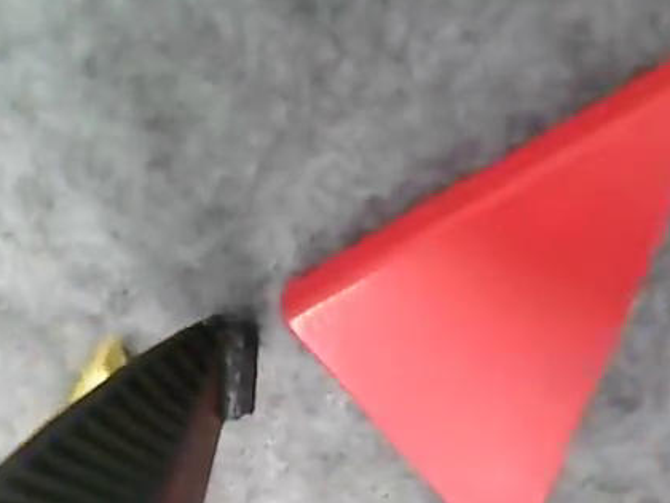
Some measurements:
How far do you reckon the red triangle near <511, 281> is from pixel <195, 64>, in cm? Approx. 5.7 cm
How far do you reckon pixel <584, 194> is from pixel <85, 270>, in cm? Approx. 7.6 cm
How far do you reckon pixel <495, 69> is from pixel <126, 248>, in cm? Approx. 6.0 cm
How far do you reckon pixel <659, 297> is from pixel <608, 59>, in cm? Approx. 3.9 cm
